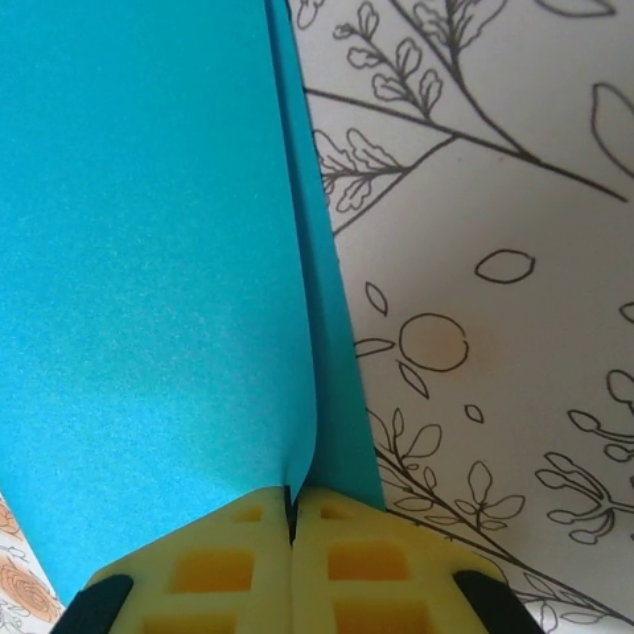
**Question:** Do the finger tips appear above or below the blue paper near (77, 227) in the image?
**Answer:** Below

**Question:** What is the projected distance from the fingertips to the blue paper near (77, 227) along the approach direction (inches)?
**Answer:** 0.5 inches

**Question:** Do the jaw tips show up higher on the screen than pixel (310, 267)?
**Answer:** No

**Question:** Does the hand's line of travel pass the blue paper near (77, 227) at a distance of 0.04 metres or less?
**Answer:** No

